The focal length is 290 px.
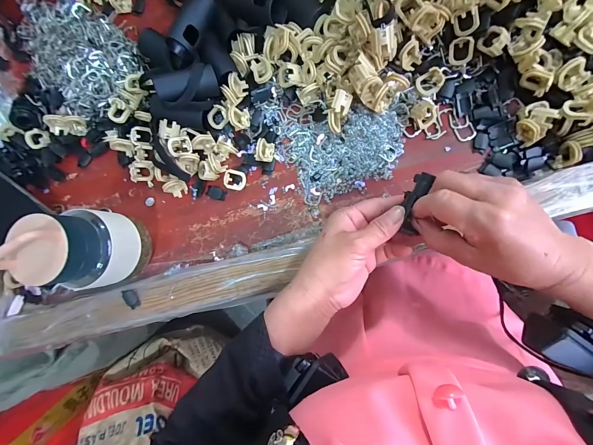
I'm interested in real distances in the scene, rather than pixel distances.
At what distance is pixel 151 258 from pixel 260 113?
0.212 meters

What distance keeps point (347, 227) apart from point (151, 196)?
241mm

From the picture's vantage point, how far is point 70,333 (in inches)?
13.20

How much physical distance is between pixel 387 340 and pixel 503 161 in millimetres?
216

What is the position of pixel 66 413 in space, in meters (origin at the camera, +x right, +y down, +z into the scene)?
(-0.589, 0.488, 0.735)

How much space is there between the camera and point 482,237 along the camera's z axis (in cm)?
19.3

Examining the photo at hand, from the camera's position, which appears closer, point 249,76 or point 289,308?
point 289,308

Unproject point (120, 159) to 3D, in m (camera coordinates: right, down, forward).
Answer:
(-0.215, -0.077, 0.352)

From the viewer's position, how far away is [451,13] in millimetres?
277

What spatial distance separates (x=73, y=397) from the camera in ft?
2.507

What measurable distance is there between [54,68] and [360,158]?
386 millimetres

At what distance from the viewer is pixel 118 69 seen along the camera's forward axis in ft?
1.124

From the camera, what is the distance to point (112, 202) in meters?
0.355

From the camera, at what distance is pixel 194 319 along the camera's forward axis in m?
0.917

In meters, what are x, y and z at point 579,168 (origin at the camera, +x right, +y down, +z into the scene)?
(0.268, -0.051, 0.272)

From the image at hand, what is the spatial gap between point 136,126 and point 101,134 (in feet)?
0.162

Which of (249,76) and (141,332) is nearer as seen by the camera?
(249,76)

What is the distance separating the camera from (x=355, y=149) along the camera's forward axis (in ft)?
0.999

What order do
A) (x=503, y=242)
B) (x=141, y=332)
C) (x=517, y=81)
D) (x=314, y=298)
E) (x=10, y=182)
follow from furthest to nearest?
(x=141, y=332) > (x=10, y=182) > (x=517, y=81) > (x=314, y=298) > (x=503, y=242)

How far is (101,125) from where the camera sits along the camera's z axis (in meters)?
0.341

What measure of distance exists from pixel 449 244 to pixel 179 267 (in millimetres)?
282

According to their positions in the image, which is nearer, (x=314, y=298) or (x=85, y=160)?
(x=314, y=298)

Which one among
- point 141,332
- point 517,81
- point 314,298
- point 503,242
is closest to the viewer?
point 503,242
